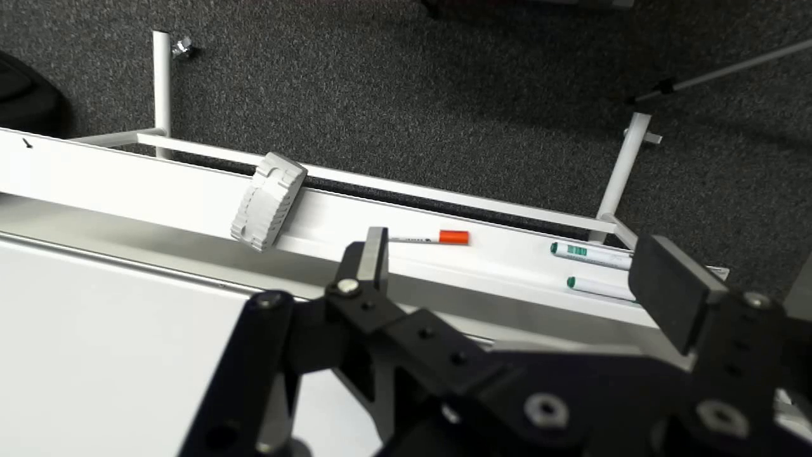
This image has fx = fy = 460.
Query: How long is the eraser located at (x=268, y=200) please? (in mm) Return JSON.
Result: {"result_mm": 128}
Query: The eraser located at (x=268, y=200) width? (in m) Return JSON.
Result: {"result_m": 0.060}
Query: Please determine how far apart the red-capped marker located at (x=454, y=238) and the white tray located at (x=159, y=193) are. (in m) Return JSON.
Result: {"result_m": 0.449}
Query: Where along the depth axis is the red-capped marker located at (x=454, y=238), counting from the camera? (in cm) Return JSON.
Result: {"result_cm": 63.4}
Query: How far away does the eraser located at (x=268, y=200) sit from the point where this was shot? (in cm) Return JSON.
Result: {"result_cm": 58.2}
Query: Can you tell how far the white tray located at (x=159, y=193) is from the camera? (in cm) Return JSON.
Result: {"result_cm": 69.9}
